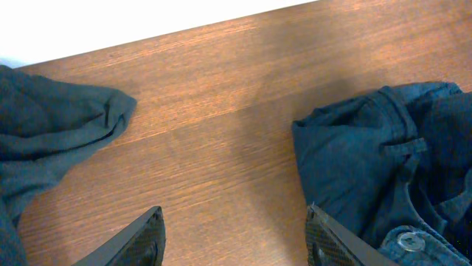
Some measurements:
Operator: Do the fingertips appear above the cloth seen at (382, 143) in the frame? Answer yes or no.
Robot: no
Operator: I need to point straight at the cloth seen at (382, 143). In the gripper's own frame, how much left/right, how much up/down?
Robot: right 148 mm, down 43 mm
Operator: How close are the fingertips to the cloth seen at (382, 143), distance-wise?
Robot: 209 mm
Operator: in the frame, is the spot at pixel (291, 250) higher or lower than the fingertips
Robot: lower
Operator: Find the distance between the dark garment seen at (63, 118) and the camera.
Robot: 298 mm
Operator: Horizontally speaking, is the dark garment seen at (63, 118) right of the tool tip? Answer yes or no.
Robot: no
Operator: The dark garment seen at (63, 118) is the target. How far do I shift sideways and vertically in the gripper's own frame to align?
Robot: left 218 mm, down 42 mm
